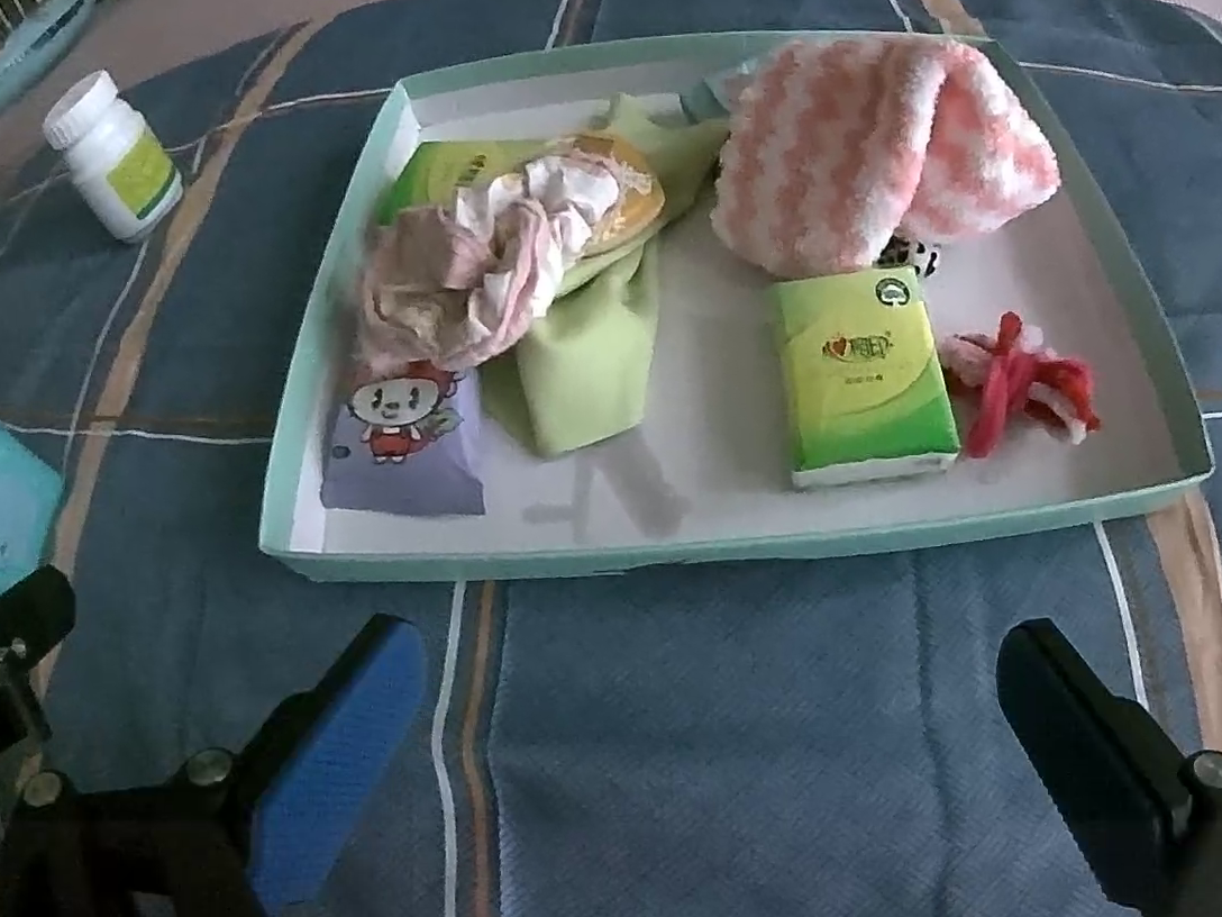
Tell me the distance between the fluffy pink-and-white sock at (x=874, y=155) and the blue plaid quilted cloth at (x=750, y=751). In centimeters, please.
~16.7 cm
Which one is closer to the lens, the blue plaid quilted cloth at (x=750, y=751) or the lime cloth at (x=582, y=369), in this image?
The blue plaid quilted cloth
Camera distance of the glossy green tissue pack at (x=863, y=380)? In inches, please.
~7.4 in
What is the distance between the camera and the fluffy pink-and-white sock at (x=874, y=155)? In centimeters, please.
~18.5 cm
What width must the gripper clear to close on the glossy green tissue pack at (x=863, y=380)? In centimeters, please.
~4.5 cm
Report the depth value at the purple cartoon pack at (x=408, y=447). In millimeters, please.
~196 mm
